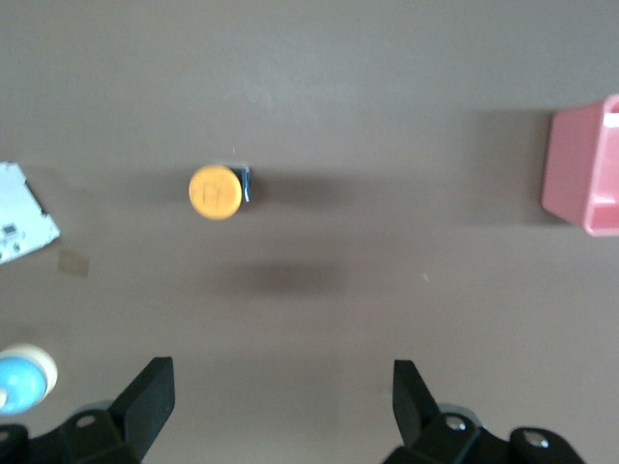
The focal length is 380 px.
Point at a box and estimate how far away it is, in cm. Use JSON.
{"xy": [585, 174], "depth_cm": 30.3}
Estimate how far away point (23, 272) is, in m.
0.364
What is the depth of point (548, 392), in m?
0.429
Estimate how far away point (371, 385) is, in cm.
41.5
